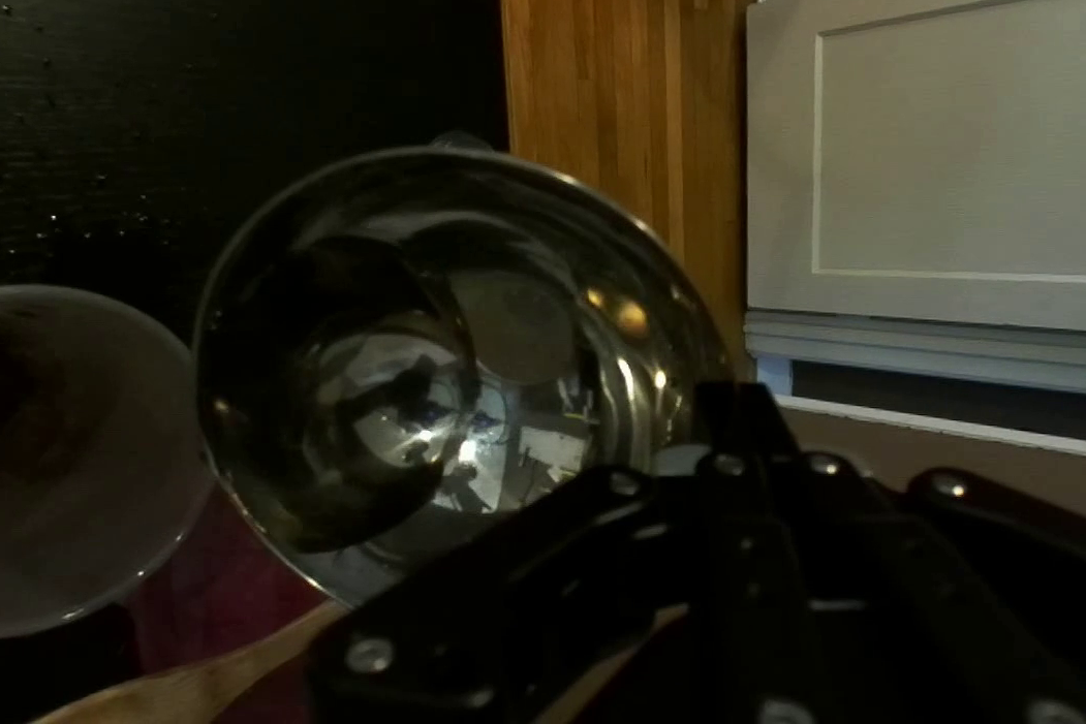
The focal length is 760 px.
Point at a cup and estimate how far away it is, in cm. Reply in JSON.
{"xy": [47, 466], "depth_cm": 29.5}
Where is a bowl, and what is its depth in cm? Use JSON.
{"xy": [367, 395], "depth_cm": 20.0}
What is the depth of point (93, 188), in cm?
36.3
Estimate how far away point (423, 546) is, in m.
0.196
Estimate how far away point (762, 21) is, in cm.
189.7
